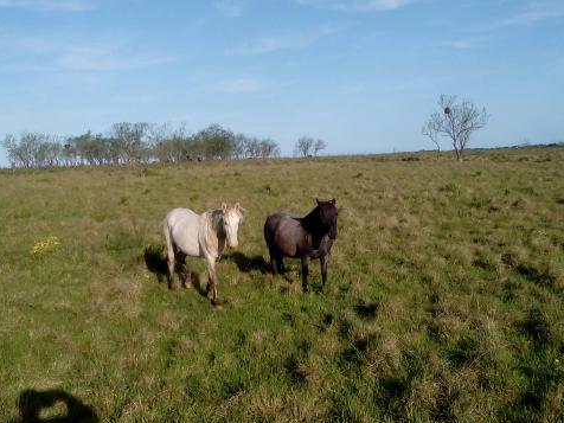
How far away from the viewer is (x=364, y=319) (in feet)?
21.7

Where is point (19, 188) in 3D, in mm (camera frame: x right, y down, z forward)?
(-18354, -1569, 28417)

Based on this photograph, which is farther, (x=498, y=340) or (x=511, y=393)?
(x=498, y=340)

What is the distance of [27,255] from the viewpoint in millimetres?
10650

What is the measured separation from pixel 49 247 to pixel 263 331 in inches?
299

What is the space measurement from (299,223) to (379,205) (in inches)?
365

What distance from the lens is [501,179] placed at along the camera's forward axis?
2437 centimetres

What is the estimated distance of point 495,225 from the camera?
12.9 m

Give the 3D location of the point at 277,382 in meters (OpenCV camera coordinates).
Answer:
(-0.05, 2.09, 4.97)

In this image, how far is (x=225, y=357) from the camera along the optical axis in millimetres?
5584

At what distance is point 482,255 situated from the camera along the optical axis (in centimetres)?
995

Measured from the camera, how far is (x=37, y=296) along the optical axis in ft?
25.9

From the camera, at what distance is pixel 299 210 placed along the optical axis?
53.1 ft

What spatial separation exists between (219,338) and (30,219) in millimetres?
12912

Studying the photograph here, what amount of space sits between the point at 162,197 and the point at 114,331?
1556 cm

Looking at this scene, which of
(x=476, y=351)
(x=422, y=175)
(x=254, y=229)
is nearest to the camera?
(x=476, y=351)

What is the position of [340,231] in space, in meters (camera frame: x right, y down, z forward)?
(1.84, 0.64, 12.81)

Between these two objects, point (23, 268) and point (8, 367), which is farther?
point (23, 268)

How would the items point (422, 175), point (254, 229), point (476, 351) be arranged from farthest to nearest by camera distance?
point (422, 175) → point (254, 229) → point (476, 351)

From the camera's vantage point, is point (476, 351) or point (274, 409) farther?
point (476, 351)

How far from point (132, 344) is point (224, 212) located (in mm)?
2571

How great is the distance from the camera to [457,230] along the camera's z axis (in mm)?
12585

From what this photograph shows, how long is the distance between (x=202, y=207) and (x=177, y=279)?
9333mm
